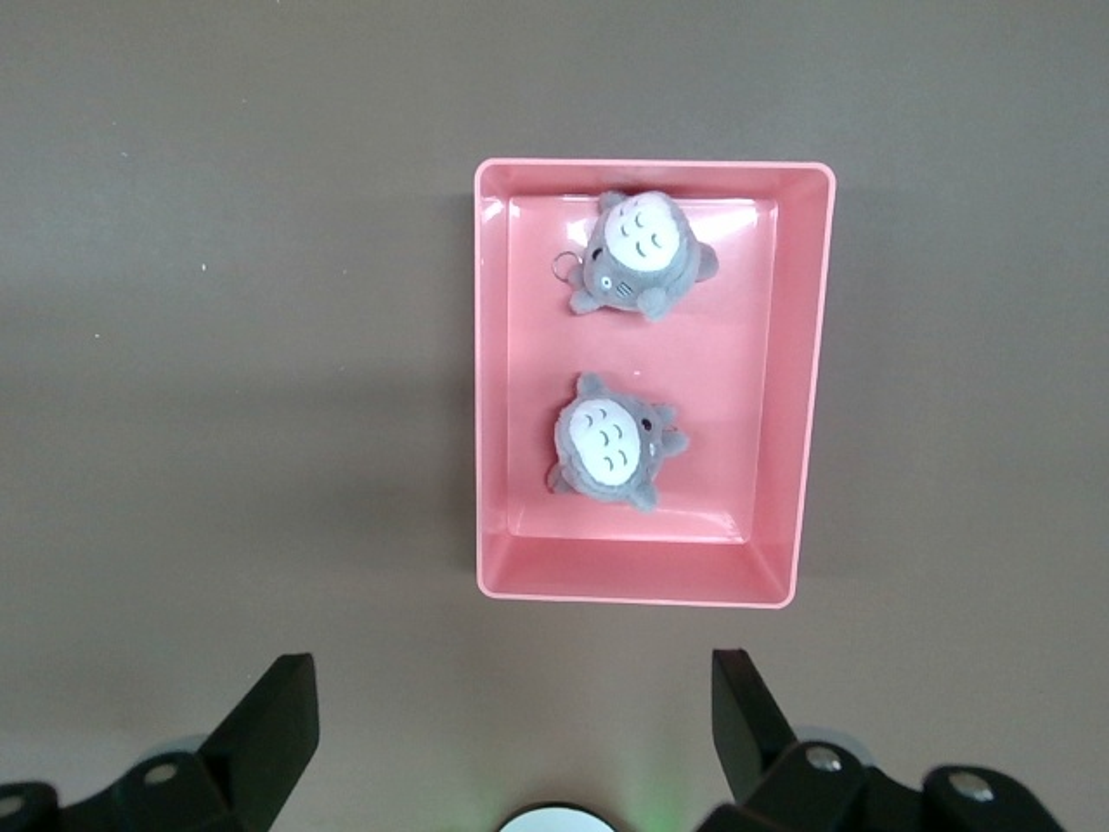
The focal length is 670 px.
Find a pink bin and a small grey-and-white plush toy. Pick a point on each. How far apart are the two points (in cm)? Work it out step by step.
Pink bin: at (730, 356), depth ≈ 56.5 cm
Small grey-and-white plush toy: at (614, 441), depth ≈ 51.6 cm
Gap across the image ≈ 12.4 cm
Depth gap = 56.5 − 51.6 = 4.9 cm
Total distance = √(gap across the image² + depth gap²) = √(12.4² + 4.9²) = 13.3 cm
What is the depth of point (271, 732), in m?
0.125
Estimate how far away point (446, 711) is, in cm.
65.4
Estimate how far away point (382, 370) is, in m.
0.586
